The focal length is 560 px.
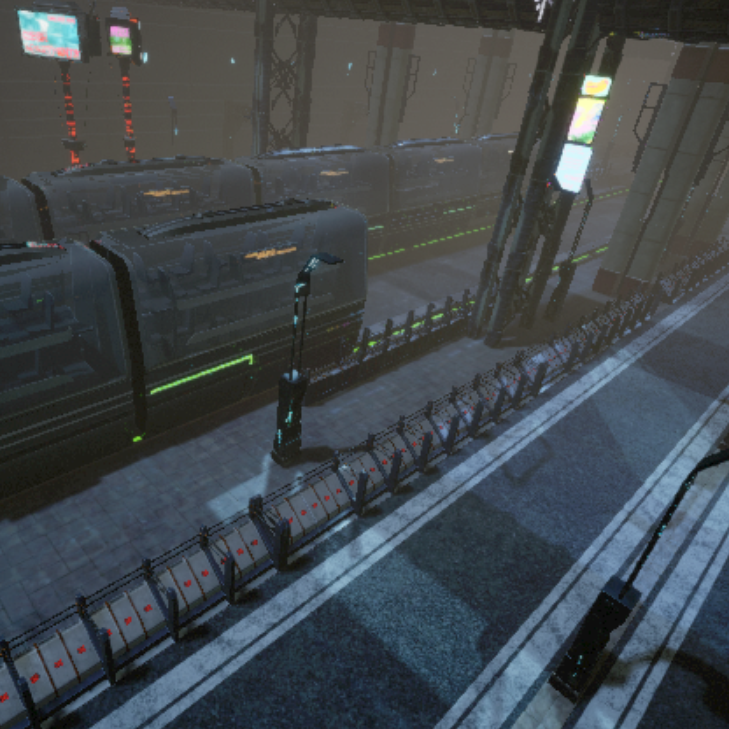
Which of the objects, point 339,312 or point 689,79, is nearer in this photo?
point 339,312

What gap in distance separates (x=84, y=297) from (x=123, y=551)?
6.05 meters

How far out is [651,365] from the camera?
22101 mm

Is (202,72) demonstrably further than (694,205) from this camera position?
Yes

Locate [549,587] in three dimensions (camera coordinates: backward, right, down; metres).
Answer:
(-12.13, 3.77, 4.66)

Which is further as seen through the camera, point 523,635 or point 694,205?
point 694,205

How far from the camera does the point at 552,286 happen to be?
1113 inches

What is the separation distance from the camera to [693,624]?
1195 cm

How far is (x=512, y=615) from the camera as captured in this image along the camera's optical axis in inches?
447

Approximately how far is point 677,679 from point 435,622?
4.36m

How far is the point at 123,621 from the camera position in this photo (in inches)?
361

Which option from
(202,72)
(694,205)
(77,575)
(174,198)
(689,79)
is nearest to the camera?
(77,575)

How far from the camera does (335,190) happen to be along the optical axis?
2520cm

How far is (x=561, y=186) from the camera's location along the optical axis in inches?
720

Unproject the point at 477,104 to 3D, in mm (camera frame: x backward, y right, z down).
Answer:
(-40530, 7614, -18138)

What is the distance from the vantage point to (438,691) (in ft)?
32.0

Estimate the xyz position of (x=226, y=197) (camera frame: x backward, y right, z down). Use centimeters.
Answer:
(-2120, -538, -643)

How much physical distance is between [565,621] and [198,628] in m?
7.10

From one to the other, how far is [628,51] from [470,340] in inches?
2325

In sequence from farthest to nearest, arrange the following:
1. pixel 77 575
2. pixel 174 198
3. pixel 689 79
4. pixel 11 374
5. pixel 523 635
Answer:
pixel 689 79, pixel 174 198, pixel 11 374, pixel 523 635, pixel 77 575

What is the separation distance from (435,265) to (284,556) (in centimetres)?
2363

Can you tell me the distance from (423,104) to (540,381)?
43.9 metres

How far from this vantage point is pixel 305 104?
27.3m
